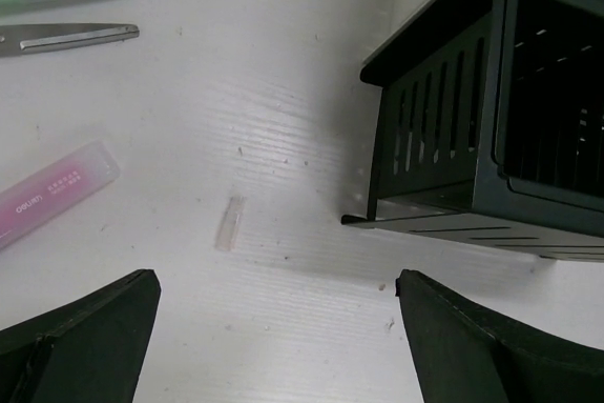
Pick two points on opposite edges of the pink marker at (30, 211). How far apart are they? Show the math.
Real size ~ 2.3 cm
Opposite edges: (15, 186), (39, 226)
Apparent size = sqrt((39 - 15)**2 + (226 - 186)**2) = 47 px
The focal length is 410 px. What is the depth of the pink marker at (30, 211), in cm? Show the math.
Distance = focal length * real size / apparent size = 410 * 2.3 / 47 = 20.1 cm
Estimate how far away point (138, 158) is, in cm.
24.2
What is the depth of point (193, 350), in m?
0.249
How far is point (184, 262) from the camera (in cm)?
24.9
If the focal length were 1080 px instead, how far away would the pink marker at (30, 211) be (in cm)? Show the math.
Distance = focal length * real size / apparent size = 1080 * 2.3 / 47 = 52.9 cm
